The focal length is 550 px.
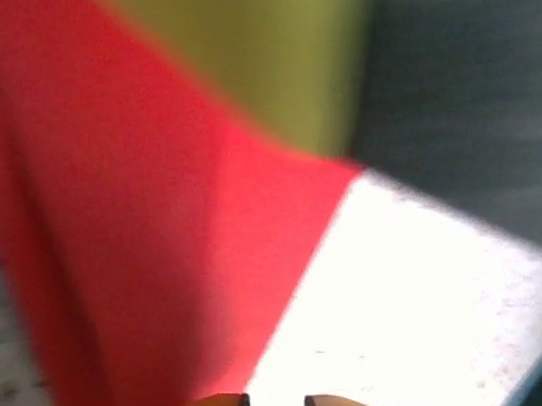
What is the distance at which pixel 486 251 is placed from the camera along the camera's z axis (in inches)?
7.58

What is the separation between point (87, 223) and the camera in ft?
0.234

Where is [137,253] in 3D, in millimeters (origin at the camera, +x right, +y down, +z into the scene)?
(-19, 7, 78)

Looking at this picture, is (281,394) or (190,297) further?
(281,394)

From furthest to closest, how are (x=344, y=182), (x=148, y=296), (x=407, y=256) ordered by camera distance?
(x=407, y=256), (x=344, y=182), (x=148, y=296)

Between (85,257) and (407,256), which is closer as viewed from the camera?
(85,257)

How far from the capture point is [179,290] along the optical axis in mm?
86

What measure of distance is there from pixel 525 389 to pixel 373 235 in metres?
0.252

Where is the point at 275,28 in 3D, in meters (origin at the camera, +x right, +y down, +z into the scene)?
(0.000, -0.010, 0.031)

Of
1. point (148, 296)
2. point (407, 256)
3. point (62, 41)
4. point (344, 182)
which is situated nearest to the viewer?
point (62, 41)

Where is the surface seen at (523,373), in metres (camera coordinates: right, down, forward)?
(0.141, 0.095, 0.300)

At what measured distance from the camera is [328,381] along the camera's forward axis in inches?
5.37

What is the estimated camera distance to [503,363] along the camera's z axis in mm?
259

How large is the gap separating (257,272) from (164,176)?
0.099 feet

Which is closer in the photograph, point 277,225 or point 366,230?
point 277,225

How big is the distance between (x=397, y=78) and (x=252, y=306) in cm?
7.6

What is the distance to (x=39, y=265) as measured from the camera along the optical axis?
69 mm

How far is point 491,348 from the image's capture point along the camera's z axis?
235 mm

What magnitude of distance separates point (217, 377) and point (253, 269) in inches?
0.85

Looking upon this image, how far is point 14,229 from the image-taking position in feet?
0.214

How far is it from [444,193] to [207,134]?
5.1 centimetres

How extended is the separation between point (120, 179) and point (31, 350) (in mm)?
26

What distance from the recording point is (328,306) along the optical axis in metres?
0.125
